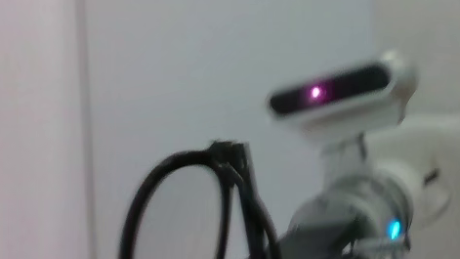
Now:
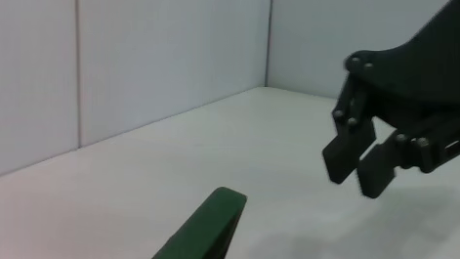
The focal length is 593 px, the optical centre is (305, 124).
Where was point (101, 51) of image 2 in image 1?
out of view
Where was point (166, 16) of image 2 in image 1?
out of view
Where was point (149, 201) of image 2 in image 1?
out of view
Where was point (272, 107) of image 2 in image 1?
out of view
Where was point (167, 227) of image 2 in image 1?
out of view
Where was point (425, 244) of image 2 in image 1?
out of view
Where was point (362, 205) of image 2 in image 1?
out of view
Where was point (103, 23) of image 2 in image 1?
out of view
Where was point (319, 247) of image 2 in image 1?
out of view
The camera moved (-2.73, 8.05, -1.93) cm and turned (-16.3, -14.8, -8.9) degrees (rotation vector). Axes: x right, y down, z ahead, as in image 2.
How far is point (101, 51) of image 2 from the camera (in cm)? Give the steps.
In image 1: out of view, so can't triangulate
Depth ≈ 56.6 cm
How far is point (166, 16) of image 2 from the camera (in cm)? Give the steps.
In image 1: out of view, so can't triangulate
Depth ≈ 65.3 cm
